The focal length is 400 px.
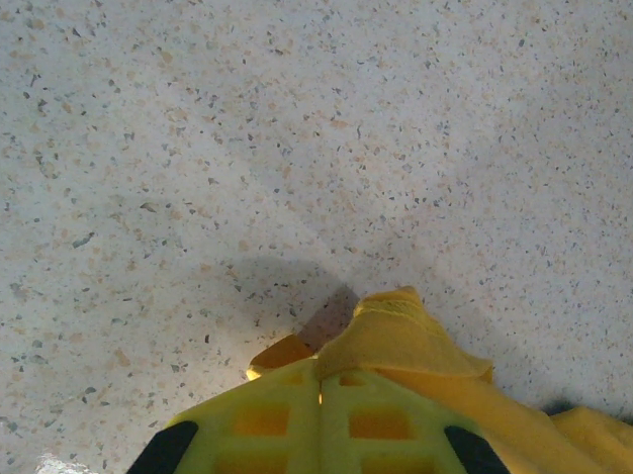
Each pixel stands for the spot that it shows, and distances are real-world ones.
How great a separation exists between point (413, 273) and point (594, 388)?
0.568ft

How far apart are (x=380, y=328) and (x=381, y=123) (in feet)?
0.313

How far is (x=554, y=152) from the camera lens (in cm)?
23.5

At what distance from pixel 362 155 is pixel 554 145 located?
5.28 inches

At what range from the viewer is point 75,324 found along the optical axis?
13.6 cm

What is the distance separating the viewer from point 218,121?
0.506 feet

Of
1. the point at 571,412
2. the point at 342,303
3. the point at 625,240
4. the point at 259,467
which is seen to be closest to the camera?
the point at 259,467

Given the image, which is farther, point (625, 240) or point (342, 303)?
point (625, 240)

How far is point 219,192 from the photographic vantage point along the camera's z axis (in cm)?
15.6

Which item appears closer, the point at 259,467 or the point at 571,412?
the point at 259,467

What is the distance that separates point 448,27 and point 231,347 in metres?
0.187

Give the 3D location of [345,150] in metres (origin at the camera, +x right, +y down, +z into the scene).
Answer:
(0.013, -0.039, 0.178)

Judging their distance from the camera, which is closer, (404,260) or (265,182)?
(265,182)

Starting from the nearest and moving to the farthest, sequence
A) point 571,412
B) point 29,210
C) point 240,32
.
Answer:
point 29,210 → point 240,32 → point 571,412

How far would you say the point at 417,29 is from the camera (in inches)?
7.53

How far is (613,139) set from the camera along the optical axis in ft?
0.847

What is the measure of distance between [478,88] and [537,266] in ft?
0.358

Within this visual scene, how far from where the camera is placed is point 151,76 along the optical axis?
0.144 meters

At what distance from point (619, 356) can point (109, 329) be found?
0.317m

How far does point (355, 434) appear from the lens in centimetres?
7.1

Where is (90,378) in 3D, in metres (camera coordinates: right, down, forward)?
(-0.081, 0.051, 0.139)

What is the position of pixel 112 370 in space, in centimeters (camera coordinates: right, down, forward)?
(-7.4, 4.9, 14.2)

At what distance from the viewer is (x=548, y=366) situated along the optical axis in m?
0.241
